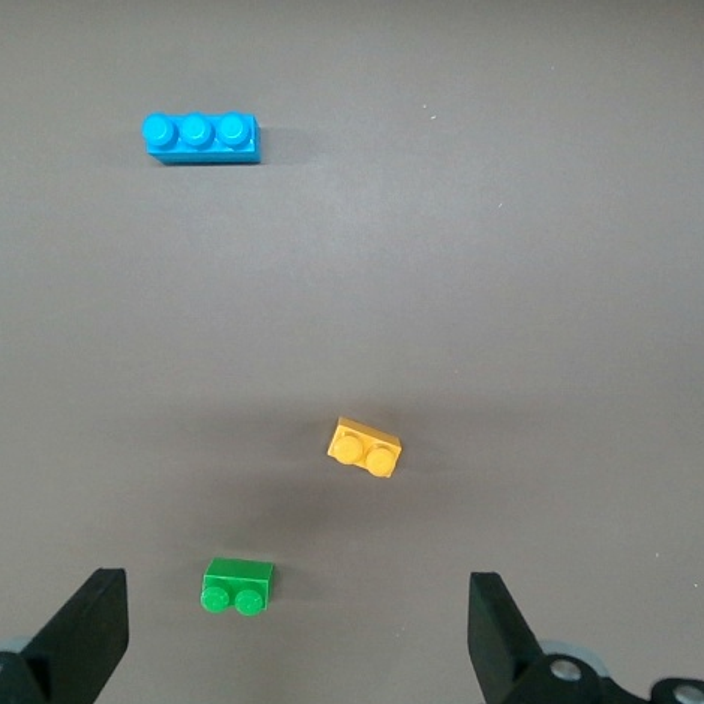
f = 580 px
Input: How far does the yellow block sit to either side of the jaws?
Output: Seen from the wrist camera, the yellow block is offset from the fingertips by 0.03 m right.
Input: What lateral offset do the fingertips have to make up to be aligned with the green two-stud brick seen at (234, 583)?
Output: The TCP must translate sideways to align with the green two-stud brick seen at (234, 583), by 0.09 m left.
Input: how much do we shift the wrist sideways to center the fingers on the blue brick seen at (193, 138)
Output: Lining my fingers up with the blue brick seen at (193, 138) takes a sideways move of 0.11 m left.
Input: How much reach is still needed along the approach axis to get level with the green two-stud brick seen at (234, 583)?
Output: The axial distance from the jaws to the green two-stud brick seen at (234, 583) is 0.37 m.
